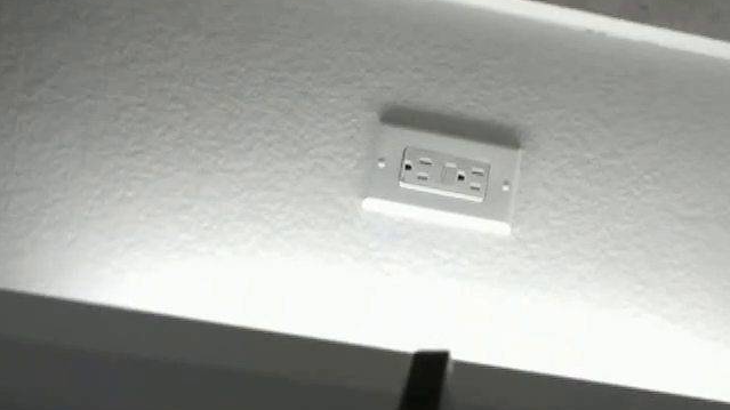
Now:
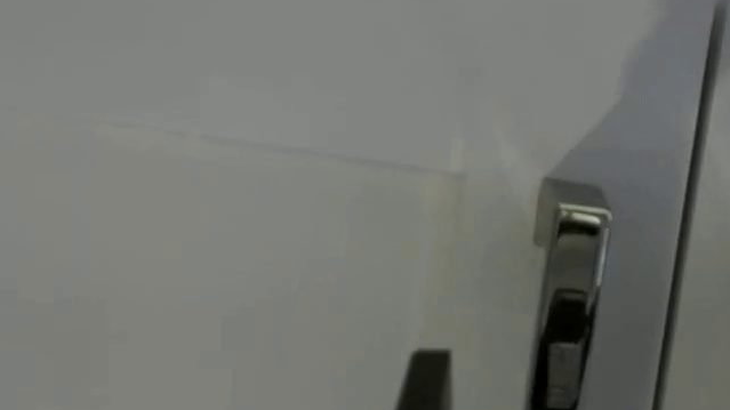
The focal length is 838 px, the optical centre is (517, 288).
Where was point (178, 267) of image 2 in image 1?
out of view
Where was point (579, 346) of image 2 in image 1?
out of view
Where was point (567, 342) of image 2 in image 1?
out of view
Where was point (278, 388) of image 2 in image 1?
out of view
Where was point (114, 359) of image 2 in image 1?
out of view
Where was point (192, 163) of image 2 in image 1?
out of view
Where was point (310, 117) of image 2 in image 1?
out of view
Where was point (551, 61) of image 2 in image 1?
out of view
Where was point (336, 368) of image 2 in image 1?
out of view
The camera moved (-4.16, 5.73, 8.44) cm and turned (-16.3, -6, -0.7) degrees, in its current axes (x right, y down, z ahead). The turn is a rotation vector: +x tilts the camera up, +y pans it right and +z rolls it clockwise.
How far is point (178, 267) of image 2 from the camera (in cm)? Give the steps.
In image 1: out of view, so can't triangulate
Depth ≈ 21.0 cm
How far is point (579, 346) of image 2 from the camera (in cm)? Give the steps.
In image 1: out of view, so can't triangulate
Depth ≈ 18.5 cm
